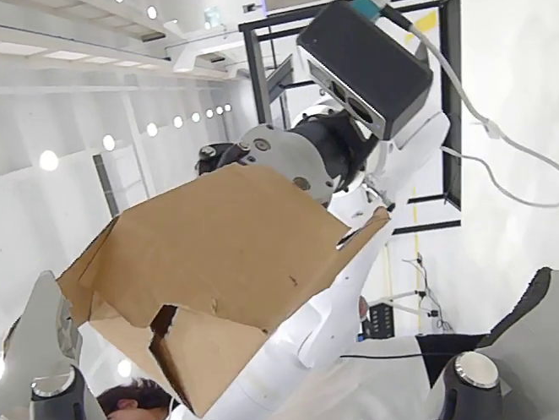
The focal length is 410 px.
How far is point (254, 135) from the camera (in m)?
0.276
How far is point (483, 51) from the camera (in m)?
0.549
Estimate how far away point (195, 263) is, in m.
0.179
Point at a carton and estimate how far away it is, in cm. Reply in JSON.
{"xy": [187, 280], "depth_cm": 17.6}
